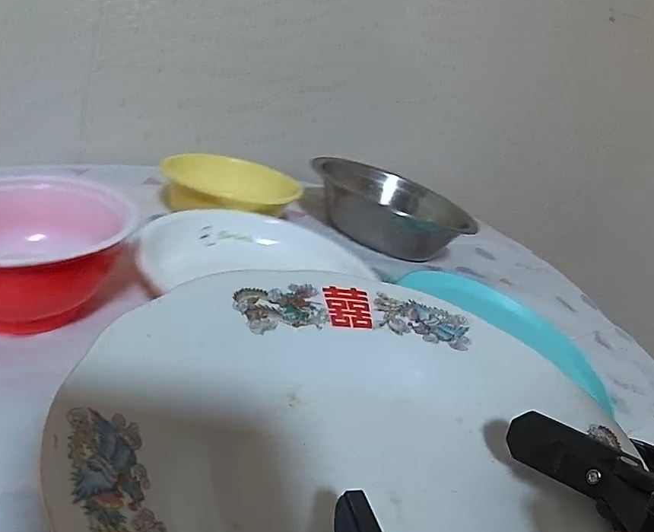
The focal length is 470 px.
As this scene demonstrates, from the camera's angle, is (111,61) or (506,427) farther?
(111,61)

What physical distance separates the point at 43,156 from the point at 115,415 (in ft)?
1.31

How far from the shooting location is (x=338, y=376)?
16.7 cm

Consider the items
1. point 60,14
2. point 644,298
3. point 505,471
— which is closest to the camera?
point 505,471

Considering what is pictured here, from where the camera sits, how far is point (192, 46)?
441 mm

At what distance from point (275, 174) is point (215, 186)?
0.06 meters

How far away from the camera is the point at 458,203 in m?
0.91

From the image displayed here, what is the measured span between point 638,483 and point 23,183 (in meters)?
0.32

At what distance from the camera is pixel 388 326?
18.8cm

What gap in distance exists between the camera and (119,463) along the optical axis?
88 mm

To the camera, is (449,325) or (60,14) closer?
(449,325)

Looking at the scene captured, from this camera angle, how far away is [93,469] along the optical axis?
8.1cm

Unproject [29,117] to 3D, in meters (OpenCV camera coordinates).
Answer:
(-0.270, -0.160, 0.367)

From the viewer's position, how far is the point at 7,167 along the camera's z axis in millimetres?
371

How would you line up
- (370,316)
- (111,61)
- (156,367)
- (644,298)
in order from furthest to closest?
(644,298) → (111,61) → (370,316) → (156,367)

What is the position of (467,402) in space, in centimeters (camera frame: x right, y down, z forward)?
(5.7, 5.1, 17.4)

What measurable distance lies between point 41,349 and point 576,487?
0.757ft

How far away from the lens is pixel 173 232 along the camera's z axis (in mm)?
298

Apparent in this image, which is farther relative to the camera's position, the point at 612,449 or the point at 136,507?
the point at 612,449

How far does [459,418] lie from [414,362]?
2.9 cm

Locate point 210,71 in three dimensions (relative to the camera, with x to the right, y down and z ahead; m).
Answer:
(-0.116, -0.218, 0.470)

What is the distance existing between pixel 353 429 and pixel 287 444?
2.7 cm

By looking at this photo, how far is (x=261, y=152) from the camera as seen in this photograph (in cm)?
56.7
